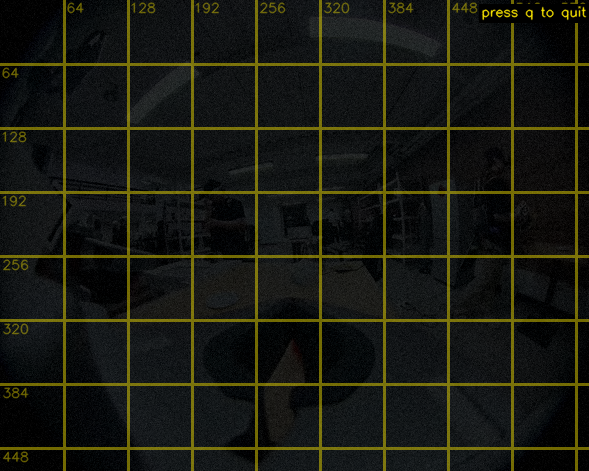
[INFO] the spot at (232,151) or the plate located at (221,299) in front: the plate located at (221,299)
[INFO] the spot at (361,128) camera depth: 7.4 ft
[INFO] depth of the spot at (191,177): 11.2 ft
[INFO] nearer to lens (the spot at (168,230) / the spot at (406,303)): the spot at (406,303)
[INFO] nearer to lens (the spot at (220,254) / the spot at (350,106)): the spot at (220,254)
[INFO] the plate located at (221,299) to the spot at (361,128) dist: 10.9 ft
